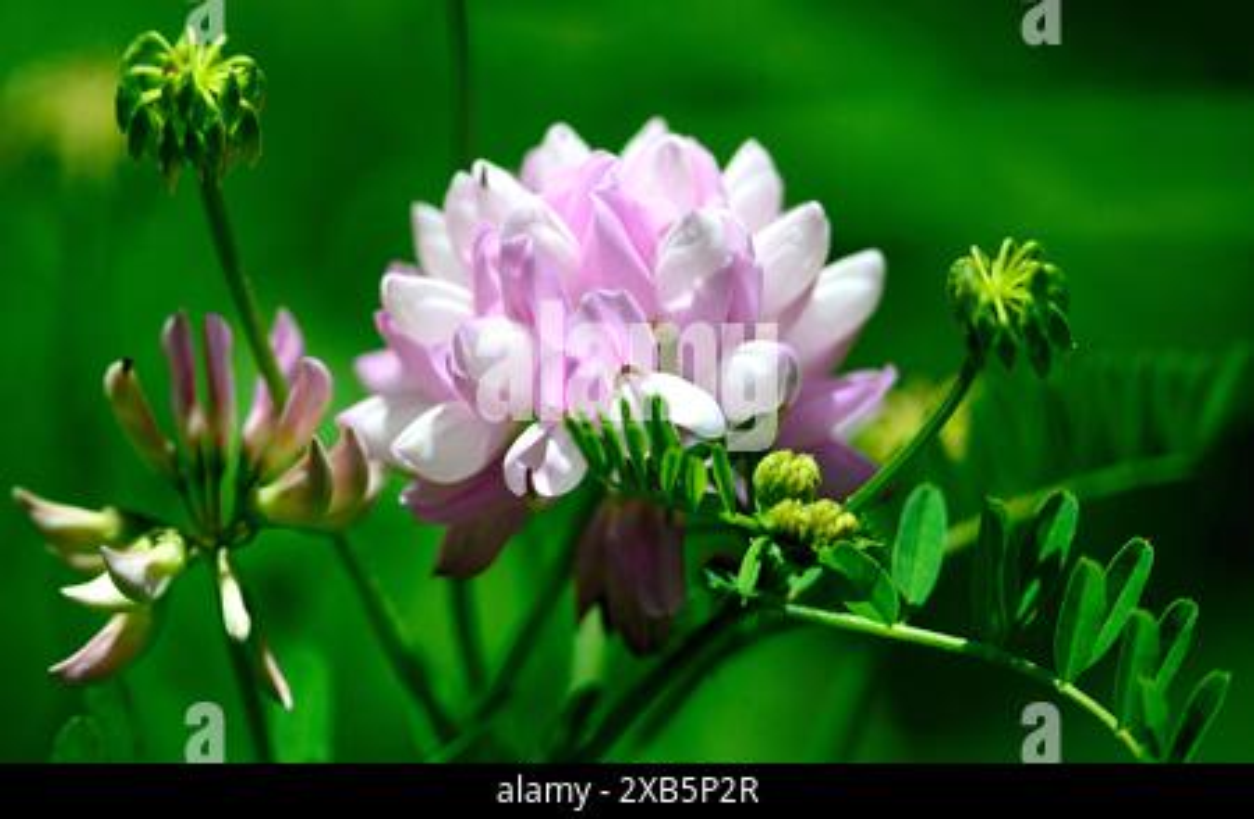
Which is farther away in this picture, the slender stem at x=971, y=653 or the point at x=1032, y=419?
The point at x=1032, y=419.
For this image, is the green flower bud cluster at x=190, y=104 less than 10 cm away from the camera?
No.
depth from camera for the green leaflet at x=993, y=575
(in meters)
0.197 m.
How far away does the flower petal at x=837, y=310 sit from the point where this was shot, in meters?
0.209 m.
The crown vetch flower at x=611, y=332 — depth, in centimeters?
19.5 cm.
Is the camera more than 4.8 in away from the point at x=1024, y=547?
Yes.
